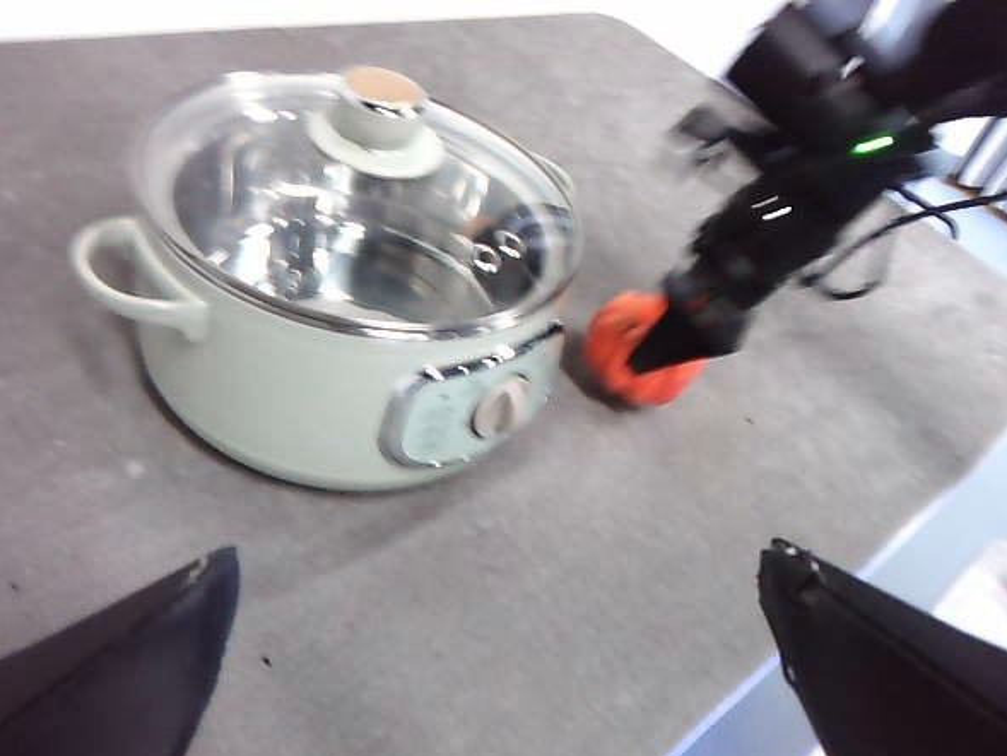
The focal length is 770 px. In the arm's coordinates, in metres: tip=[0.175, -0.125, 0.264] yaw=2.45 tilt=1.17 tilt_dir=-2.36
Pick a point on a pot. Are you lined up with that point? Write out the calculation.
Pot: pixel (329, 327)
Going straight down, the gripper lands: below the image
Offset right in the image ≈ -0.050 m
Offset up in the image ≈ 0.197 m
Image right, in the arm's axes = (cos(yaw), sin(yaw)) = (cos(2.45), sin(2.45)) = (-0.770, 0.638)
Image up, in the arm's axes = (-sin(yaw), cos(yaw)) = (-0.638, -0.770)
Move = offset right · image right + offset up · image up = -0.050 · (-0.770, 0.638) + 0.197 · (-0.638, -0.770) = (-0.087, -0.184) m
Goal = tip + move = (0.175, -0.125) + (-0.087, -0.184) = (0.088, -0.309) m
Length of the move = √((-0.087)² + (-0.184)²) = 0.204 m
Lined up (within 0.02 m)? 0.204 ≥ 0.02, so no
